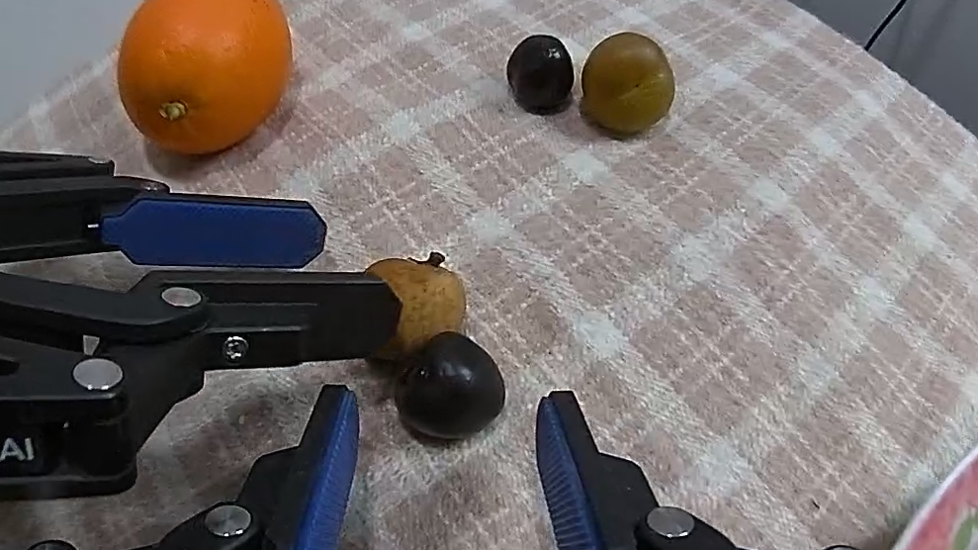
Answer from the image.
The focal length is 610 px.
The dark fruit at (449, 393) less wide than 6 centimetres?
yep

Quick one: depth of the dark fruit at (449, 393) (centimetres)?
13.6 centimetres

